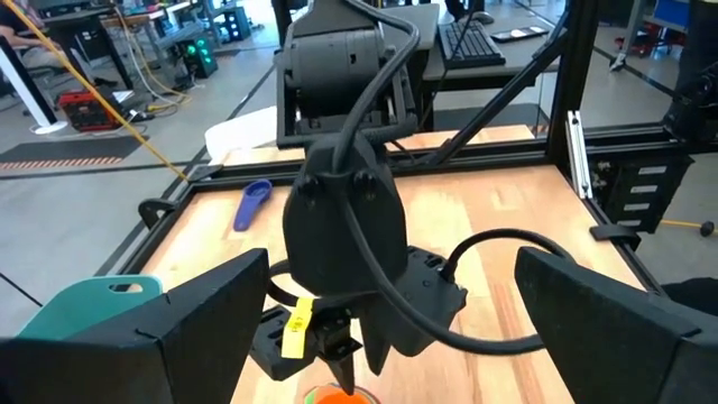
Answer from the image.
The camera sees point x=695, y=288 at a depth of 1.5 feet.
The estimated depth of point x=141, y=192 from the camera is 8.5 feet.
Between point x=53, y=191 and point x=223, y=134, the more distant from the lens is point x=53, y=191.
